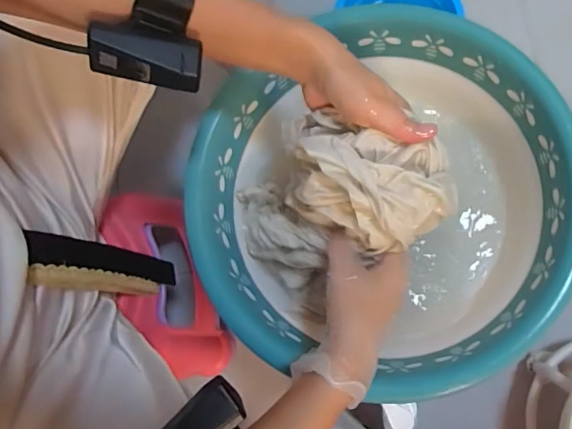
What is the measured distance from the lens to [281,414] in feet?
1.104

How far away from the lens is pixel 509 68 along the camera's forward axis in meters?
0.433

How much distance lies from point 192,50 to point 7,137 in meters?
0.250

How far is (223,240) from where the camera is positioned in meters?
0.469

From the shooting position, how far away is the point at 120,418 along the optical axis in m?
0.431

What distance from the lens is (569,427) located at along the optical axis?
1.716 feet

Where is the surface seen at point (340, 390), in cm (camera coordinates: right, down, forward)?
(3.9, 12.3, 32.9)

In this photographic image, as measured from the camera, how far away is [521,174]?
49.8 cm

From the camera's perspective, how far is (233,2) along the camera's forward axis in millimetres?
350

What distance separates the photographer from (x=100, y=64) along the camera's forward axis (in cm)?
33.7

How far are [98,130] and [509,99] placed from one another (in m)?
0.424

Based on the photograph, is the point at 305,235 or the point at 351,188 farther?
the point at 305,235

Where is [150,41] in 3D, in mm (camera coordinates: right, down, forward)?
(-88, -116, 332)

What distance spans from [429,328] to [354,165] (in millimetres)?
226

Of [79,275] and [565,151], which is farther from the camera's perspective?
[79,275]

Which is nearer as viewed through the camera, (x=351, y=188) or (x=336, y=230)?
(x=351, y=188)

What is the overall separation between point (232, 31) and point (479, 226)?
1.097 feet

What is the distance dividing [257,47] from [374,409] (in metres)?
0.646

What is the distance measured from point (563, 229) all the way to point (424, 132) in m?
0.179

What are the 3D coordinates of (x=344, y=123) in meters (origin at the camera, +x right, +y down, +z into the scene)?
(0.049, -0.075, 0.382)

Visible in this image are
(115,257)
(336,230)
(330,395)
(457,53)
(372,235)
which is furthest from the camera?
(115,257)

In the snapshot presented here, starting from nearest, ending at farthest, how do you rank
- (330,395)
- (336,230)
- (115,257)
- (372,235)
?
1. (330,395)
2. (372,235)
3. (336,230)
4. (115,257)

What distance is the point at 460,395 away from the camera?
2.456ft
